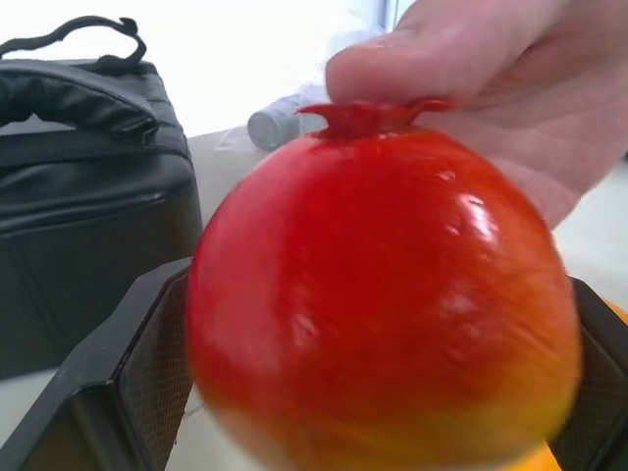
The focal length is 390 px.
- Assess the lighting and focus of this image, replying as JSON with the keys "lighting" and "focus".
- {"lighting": "bright, with an overexposed background", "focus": "soft, with some blur"}
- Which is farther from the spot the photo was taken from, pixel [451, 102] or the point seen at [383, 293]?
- Pixel [451, 102]
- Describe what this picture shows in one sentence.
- A hand holds a shiny artificial-looking pomegranate by its crown between two dark gripper fingers, with a black bag on a pale surface behind it.
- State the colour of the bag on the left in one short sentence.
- The bag is black.
